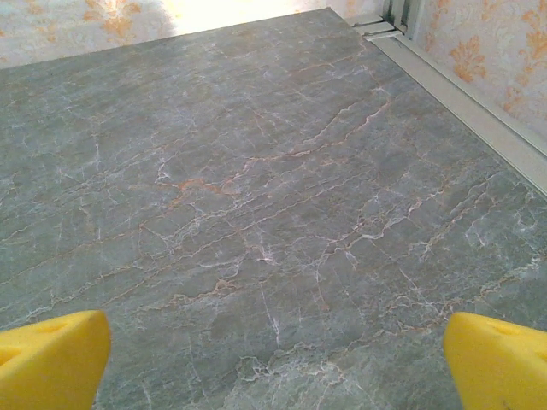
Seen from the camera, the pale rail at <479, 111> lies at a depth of 282 millimetres.
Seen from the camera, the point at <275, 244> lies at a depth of 190 millimetres.
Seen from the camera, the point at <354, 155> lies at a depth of 234 millimetres.
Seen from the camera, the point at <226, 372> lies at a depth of 147 millimetres.
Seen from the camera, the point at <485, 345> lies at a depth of 77 millimetres.
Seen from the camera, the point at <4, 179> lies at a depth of 246 millimetres.
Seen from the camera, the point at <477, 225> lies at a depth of 187 millimetres.
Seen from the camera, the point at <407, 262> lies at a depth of 176 millimetres.
